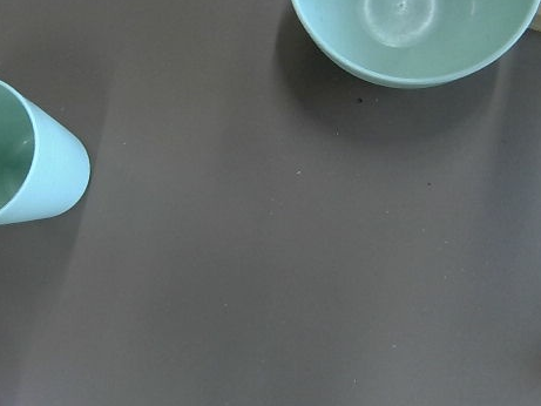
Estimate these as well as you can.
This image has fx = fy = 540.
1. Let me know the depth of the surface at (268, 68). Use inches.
13.3 inches.
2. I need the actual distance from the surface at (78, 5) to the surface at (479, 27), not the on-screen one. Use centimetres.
25.2 centimetres.
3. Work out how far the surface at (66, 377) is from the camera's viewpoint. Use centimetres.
33.5 centimetres.
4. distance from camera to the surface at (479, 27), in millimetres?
302 millimetres.
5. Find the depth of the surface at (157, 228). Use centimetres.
33.7 centimetres.
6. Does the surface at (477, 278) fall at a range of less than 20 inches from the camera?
Yes.
